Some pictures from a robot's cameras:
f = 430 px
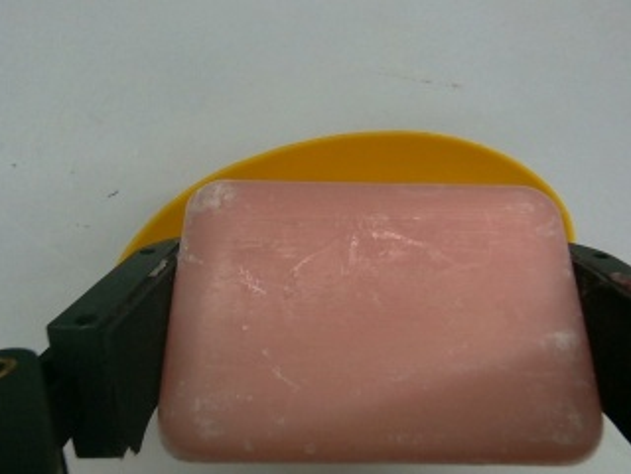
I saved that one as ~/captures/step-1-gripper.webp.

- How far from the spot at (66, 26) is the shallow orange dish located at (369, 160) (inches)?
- 6.7 inches
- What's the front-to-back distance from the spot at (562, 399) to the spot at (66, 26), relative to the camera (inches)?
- 5.2 inches
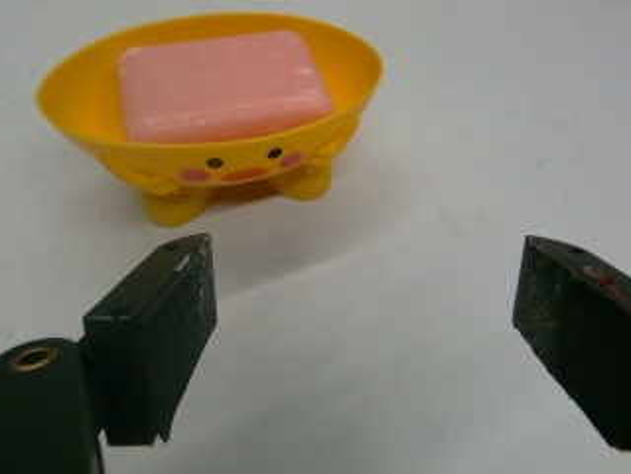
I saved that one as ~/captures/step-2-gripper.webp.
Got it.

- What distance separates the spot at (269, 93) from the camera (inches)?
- 6.2 inches
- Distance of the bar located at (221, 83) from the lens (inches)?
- 6.2 inches
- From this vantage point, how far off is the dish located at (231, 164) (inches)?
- 5.9 inches
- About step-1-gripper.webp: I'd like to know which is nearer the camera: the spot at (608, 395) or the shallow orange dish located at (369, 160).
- the spot at (608, 395)
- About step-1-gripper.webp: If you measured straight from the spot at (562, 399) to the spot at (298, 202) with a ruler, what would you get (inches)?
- 2.2 inches
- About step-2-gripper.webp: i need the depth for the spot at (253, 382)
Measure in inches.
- 6.2 inches
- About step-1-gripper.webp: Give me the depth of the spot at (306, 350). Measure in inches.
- 2.8 inches
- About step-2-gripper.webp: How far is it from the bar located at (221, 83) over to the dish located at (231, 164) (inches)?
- 1.3 inches
